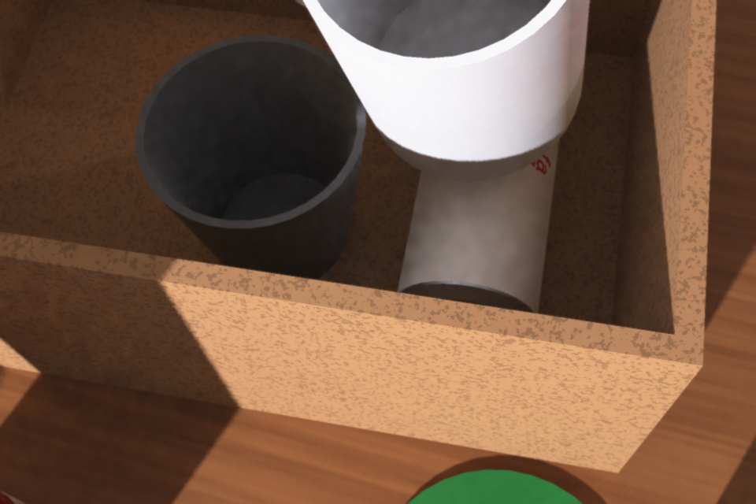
1. Of the two, the point at (665, 152) and the cup seen at (257, 152), which one is farther back?
cup seen at (257, 152)
2. Work out how far the point at (668, 139) is from the camera's viewpoint. Measure in cm. Leave out the unit.
29.4
3. How long would a straight line from the cup seen at (257, 152) to the point at (497, 281) be? Measure in cm. Leave out the unit.
12.6
4. Length of the straight line joining the point at (668, 139) and the point at (28, 202)? Measure in cm. Leave out the unit.
27.3
5. Find the distance between the point at (710, 313) and the camera. Measure in cm. Leave out the unit.
37.0
6. distance from the point at (665, 152) to the point at (318, 64)? Measure in cm. Leave out the unit.
12.8
